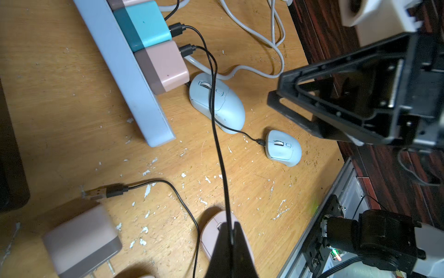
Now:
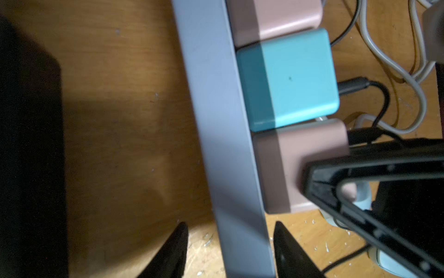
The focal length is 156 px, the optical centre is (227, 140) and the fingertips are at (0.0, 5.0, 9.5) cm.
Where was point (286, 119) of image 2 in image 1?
[148, 42]
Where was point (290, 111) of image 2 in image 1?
[148, 37]
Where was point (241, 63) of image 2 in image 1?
[116, 16]
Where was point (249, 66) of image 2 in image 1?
[121, 17]
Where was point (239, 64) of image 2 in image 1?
[116, 16]
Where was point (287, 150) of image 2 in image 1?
[151, 53]
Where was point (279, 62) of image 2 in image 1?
[136, 14]
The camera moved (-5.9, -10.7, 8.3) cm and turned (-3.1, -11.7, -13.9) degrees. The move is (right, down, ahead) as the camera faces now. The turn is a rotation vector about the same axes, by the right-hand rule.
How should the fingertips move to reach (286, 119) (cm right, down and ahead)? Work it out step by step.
Match in image 1: (148, 42)
Lens distortion: small, but non-square pixels can throw off triangulation
Depth ≈ 8.4 cm
Right of the camera = (x - centre x) * depth / focal length = (286 - 227) * 8.4 / 156 = 3.2 cm
Down from the camera = (y - centre y) * depth / focal length = (119 - 140) * 8.4 / 156 = -1.1 cm
From the fingertips = (right, down, depth) - fingertips = (3.2, -1.1, 8.4) - (0.0, 5.0, 9.5) = (3.2, -6.1, -1.1) cm
Between the fingers? no
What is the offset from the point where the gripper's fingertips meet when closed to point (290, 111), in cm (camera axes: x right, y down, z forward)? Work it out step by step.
Match in image 1: (148, 37)
Lens distortion: small, but non-square pixels can throw off triangulation
Depth ≈ 8.3 cm
Right of the camera ≈ 3.3 cm
Down from the camera ≈ -1.4 cm
From the fingertips = (right, down, depth) - fingertips = (3.3, -1.4, 8.3) - (0.0, 5.0, 9.5) = (3.3, -6.4, -1.2) cm
Between the fingers? no
